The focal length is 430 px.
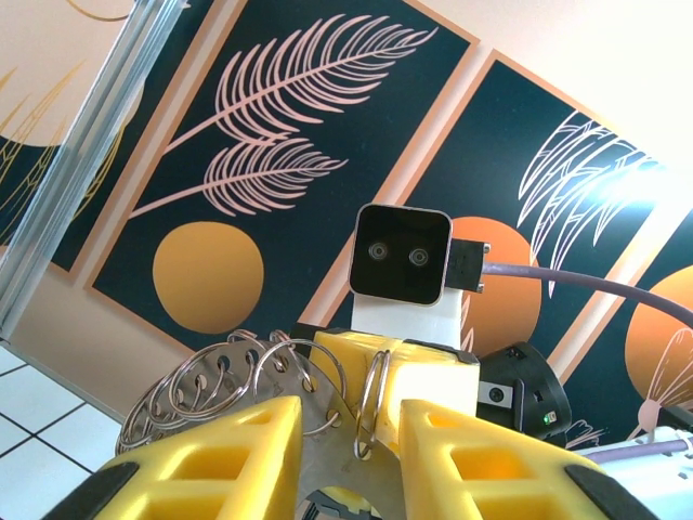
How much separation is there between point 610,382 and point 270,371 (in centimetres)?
70.3

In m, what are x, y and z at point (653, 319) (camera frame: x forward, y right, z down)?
(0.628, 0.457, 0.084)

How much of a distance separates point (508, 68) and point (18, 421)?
788 mm

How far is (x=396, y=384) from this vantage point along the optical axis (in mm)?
99

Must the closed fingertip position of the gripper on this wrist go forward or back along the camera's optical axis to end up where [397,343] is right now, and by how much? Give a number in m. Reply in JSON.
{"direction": "forward", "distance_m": 0.047}

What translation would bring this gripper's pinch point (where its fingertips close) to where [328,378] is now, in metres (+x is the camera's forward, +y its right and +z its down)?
(0.011, -0.005, -0.006)

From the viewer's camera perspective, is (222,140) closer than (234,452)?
No

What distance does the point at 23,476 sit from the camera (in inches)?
18.17

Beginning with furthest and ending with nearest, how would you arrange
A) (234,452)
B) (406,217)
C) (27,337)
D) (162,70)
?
(27,337), (162,70), (406,217), (234,452)

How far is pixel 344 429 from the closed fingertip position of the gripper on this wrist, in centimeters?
0.8

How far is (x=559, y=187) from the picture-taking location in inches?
24.23

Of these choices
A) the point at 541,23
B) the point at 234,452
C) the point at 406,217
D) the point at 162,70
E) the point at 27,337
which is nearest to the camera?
the point at 234,452

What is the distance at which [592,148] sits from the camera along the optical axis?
1.988ft

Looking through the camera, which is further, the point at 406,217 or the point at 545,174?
the point at 545,174

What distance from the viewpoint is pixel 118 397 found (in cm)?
69.4

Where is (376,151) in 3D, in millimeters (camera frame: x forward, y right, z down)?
(627, 47, -163)

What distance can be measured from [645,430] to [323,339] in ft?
2.415

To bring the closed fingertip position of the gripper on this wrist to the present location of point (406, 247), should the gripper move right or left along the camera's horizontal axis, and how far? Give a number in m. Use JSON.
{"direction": "right", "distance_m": 0.026}

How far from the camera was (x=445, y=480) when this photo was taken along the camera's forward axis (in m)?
0.061

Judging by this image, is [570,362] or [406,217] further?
[570,362]

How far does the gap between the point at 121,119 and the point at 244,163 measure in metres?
0.197

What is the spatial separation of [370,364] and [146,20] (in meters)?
0.685

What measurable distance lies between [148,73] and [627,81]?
0.690m

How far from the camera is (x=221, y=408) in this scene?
9.7 cm

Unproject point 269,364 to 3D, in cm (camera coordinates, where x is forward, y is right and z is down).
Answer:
(10.1, -1.8, 2.4)

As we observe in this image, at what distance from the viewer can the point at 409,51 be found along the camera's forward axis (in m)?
0.608

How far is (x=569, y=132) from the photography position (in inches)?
23.84
